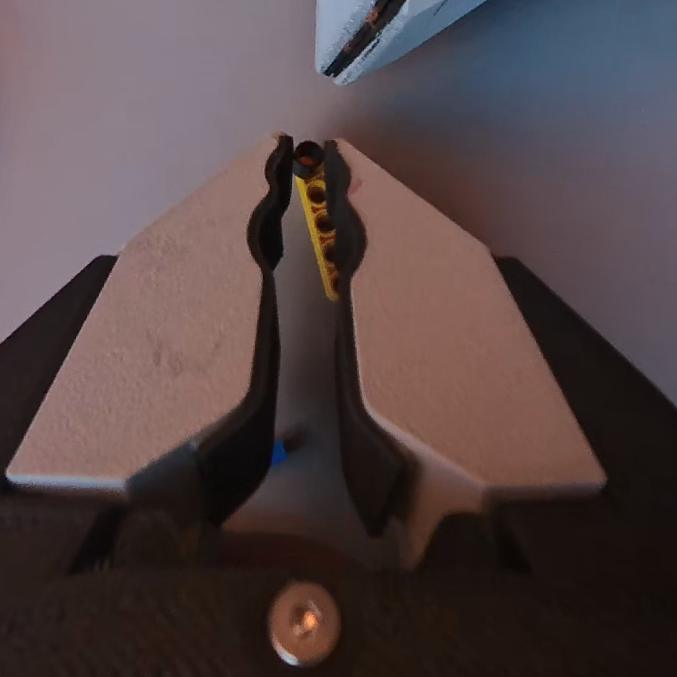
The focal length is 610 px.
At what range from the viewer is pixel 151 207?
0.503 feet

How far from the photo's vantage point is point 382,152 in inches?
6.37

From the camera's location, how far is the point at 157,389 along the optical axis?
0.251ft

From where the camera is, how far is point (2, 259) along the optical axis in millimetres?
148

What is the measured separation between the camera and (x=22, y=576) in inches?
2.43

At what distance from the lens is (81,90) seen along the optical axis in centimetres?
15.3

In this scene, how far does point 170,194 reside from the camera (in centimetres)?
15.4

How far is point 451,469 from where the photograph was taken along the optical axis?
0.233ft

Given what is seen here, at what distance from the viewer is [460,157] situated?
0.164m
